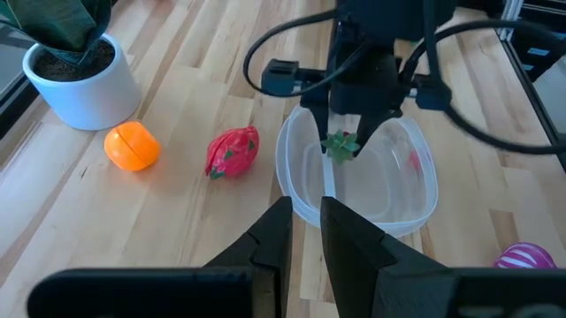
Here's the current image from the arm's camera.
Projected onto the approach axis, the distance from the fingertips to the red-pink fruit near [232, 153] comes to 0.19m.
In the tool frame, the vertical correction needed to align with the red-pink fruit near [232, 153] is 0.04m down.
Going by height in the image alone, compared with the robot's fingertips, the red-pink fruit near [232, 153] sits higher.
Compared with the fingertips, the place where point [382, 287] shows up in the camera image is lower.
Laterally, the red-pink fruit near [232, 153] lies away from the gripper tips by 0.07m left.
